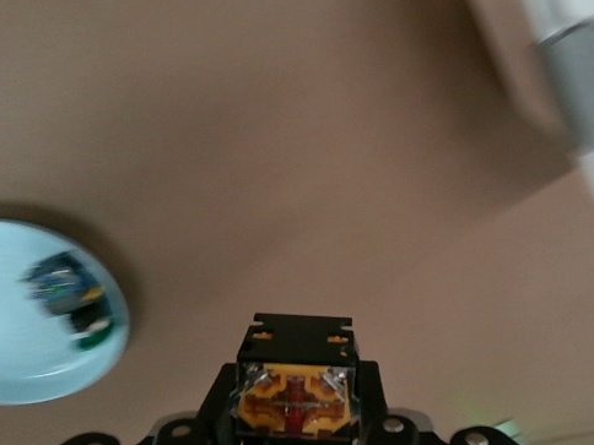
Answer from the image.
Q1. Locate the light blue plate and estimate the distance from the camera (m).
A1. (x=7, y=314), 0.418m

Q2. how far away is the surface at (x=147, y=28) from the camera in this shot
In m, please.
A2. 0.325

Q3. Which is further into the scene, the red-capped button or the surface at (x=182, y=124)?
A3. no red-capped button visible

